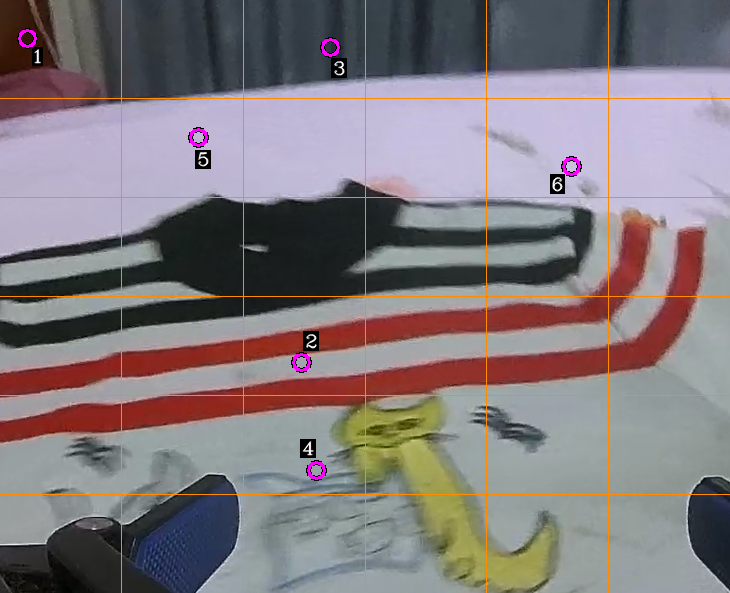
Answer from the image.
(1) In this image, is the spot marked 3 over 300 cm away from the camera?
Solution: Nope
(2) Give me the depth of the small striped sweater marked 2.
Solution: 34.1 cm
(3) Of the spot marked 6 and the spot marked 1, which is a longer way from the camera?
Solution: The spot marked 1
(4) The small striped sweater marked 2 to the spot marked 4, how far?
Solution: 6.7 cm
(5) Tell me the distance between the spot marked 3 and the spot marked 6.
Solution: 121.2 cm
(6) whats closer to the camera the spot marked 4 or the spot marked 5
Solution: The spot marked 4
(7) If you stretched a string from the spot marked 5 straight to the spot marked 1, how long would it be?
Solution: 129.5 cm
